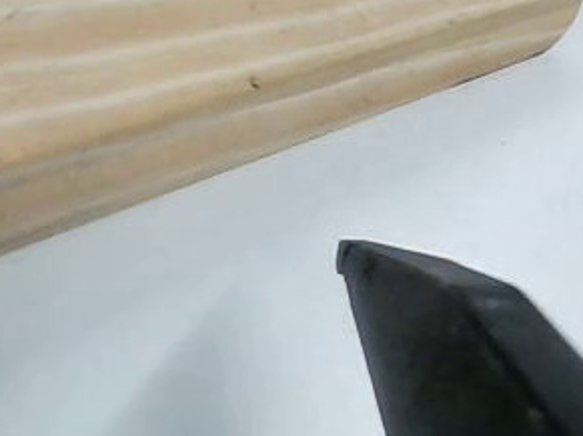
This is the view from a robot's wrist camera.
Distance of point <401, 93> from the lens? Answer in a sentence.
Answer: Measured from the camera, point <401, 93> is 179 millimetres away.
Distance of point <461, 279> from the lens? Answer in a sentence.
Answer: Measured from the camera, point <461, 279> is 79 millimetres away.
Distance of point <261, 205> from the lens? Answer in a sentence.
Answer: Measured from the camera, point <261, 205> is 149 millimetres away.
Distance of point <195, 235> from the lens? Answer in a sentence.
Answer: Measured from the camera, point <195, 235> is 138 millimetres away.
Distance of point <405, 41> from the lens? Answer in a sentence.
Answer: Measured from the camera, point <405, 41> is 154 millimetres away.
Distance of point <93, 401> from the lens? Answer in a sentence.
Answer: Measured from the camera, point <93, 401> is 110 millimetres away.
